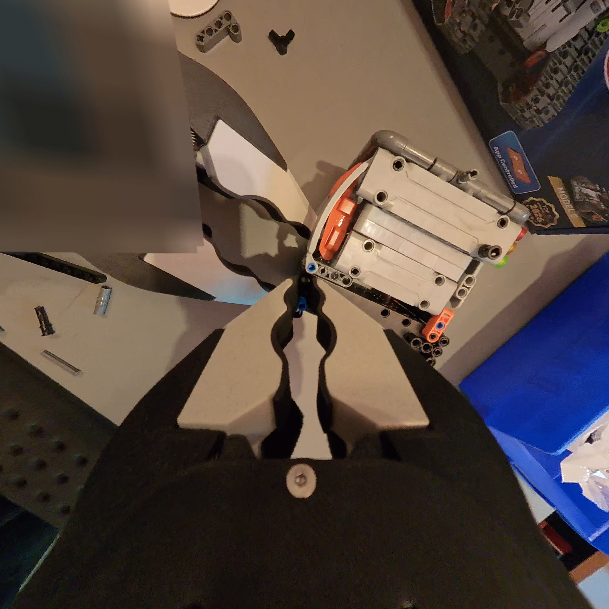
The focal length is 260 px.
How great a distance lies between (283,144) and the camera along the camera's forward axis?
20.5 cm

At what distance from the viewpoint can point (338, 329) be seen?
0.309 ft

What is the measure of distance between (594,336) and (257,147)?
0.914ft

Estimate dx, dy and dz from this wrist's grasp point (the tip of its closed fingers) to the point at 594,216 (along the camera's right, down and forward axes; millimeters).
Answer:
(207, -48, 31)

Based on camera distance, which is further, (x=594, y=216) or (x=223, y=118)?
(x=594, y=216)

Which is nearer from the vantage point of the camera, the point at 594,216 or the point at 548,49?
the point at 548,49

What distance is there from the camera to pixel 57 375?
0.222 meters

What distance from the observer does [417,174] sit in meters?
0.126

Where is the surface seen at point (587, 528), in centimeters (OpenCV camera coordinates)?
(28.1, 22.3, 25.4)

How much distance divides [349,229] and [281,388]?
10.2 centimetres

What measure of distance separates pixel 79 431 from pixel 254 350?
239 millimetres

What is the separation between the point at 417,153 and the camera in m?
0.124

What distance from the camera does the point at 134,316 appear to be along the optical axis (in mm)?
219

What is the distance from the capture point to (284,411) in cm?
7.6

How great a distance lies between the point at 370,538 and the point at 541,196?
27.3cm

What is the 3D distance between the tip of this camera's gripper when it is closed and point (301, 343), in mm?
102

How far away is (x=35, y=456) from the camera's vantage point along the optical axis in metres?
0.213

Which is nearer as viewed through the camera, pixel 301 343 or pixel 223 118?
pixel 223 118

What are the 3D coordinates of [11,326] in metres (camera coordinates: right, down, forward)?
(-0.240, 0.018, 0.210)

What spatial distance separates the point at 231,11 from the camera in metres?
0.184

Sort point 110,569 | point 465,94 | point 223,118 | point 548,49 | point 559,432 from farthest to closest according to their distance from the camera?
point 465,94, point 559,432, point 548,49, point 223,118, point 110,569

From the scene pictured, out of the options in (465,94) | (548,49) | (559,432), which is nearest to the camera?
(548,49)

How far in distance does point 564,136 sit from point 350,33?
0.168 m

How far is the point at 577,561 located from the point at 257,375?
1570 mm

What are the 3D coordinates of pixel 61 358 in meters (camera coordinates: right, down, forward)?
(-0.209, 0.046, 0.220)

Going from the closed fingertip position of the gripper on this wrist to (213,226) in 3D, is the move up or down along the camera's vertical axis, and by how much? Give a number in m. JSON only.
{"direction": "up", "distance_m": 0.050}

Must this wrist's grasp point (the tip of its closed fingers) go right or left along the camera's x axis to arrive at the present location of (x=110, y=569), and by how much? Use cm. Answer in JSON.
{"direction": "left", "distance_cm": 3.0}
